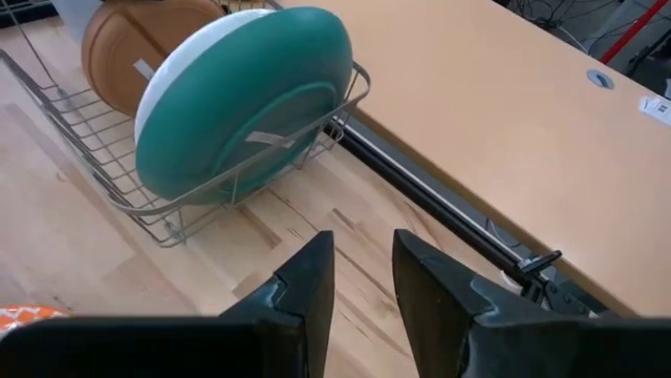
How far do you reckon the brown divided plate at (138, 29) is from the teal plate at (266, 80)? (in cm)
20.8 cm

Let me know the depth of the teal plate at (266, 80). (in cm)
25.6 cm

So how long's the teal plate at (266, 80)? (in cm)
19.8 cm

